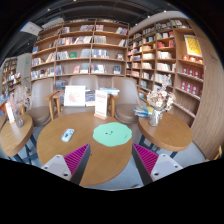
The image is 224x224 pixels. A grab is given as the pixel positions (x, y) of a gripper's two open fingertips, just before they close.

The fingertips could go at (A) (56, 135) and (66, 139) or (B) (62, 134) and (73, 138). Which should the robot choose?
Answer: B

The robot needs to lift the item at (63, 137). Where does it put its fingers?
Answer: [[62, 133], [74, 136]]

